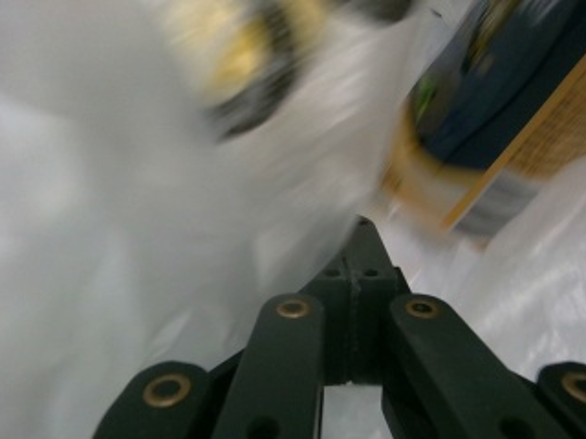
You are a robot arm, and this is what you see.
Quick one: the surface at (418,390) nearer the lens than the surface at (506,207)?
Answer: yes
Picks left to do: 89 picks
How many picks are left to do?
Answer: 89 picks
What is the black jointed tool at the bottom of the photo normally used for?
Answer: It is used for gripping and picking up objects.
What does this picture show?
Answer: A dark gripper with closed jaws reaches over a whitish, plastic-like surface, with blurry yellow, black, blue and tan items near the top.
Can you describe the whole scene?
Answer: A black gripper with brass-coloured rings at its joints comes in from the bottom, its jaws meeting near the middle. Around it is a pale, shiny, wrinkled surface that looks like plastic. At the top is a blurred yellow and black object, and at the upper right is a dark blue and tan item, also blurred.
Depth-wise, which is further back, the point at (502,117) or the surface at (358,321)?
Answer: That would be the point at (502,117).
